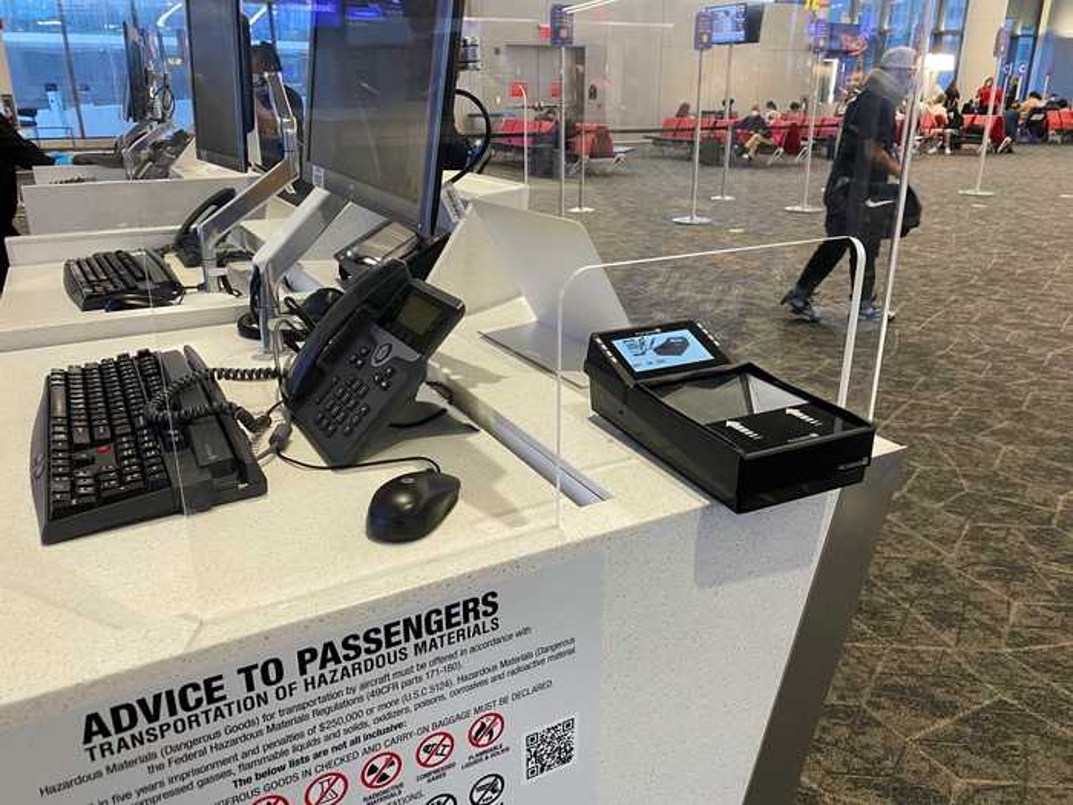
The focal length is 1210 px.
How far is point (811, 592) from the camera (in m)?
1.231
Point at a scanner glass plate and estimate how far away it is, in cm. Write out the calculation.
Position in the image: (725, 397)
Edge pixels: (653, 393), (805, 400)
Size in the image = sqrt((805 - 653)^2 + (400 - 393)^2) = 152 px
True size ≈ 14.7 cm
Distance = focal length * true size / size in the image = 1210 * 14.7 / 152 = 117.0 cm
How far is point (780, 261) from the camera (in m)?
1.234
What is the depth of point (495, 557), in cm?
101.9
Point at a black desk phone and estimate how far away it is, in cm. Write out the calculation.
Position in the image: (367, 359)
Edge pixels: (313, 445), (420, 281)
Size in the image = sqrt((420 - 313)^2 + (445 - 281)^2) = 196 px
True size ≈ 20.0 cm
Distance = focal length * true size / size in the image = 1210 * 20.0 / 196 = 123.5 cm
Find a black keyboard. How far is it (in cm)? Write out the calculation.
Position in the image: (129, 448)
Edge pixels: (31, 457), (246, 439)
Size in the image = sqrt((246 - 31)^2 + (457 - 439)^2) = 216 px
True size ≈ 20.9 cm
Distance = focal length * true size / size in the image = 1210 * 20.9 / 216 = 117.1 cm
